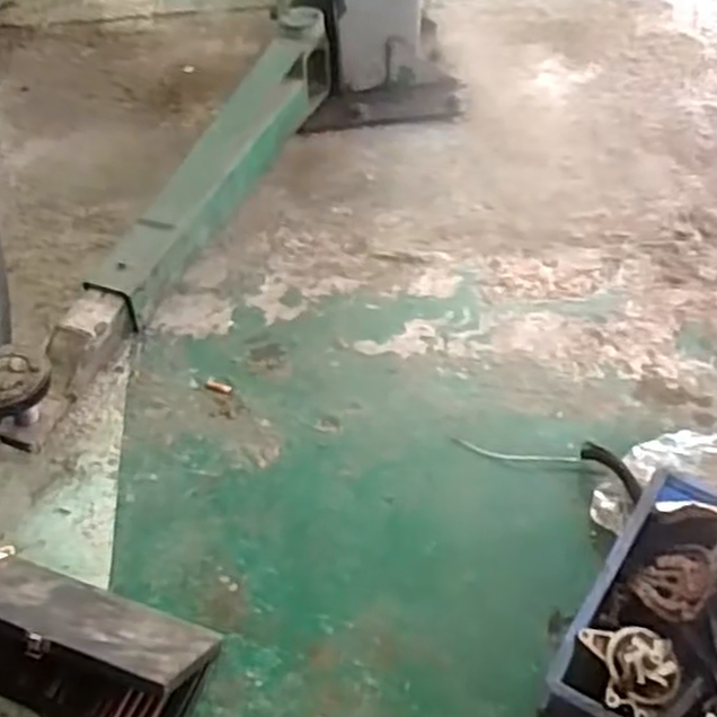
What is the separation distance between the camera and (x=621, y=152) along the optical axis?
1.592 m

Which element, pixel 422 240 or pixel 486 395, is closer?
pixel 486 395

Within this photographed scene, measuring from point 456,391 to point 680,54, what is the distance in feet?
3.587

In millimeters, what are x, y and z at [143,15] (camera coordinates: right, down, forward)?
(-558, -888, 2140)

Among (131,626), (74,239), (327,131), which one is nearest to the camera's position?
(131,626)

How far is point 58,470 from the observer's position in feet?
3.806

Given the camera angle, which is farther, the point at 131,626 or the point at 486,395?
the point at 486,395

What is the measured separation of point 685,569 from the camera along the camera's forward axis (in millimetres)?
909

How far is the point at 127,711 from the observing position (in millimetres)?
898

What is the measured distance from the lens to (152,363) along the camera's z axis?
4.272ft

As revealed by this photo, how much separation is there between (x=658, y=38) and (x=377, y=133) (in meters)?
0.711

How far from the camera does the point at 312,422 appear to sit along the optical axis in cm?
122.6

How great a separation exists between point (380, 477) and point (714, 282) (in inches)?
25.75

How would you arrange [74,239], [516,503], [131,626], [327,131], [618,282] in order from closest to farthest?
[131,626]
[516,503]
[618,282]
[74,239]
[327,131]

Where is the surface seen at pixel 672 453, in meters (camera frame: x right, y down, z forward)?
(0.403, 0.124, 1.106)

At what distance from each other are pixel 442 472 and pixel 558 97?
0.983m

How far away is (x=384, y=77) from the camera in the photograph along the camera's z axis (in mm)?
1738

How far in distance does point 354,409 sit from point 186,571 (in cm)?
35.4

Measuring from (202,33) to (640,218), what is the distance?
1202 mm

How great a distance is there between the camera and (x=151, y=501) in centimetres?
113.6

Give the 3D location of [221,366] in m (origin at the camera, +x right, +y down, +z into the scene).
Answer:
(-0.218, 0.014, 1.301)

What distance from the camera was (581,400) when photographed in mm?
1218

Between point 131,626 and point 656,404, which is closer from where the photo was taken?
point 131,626
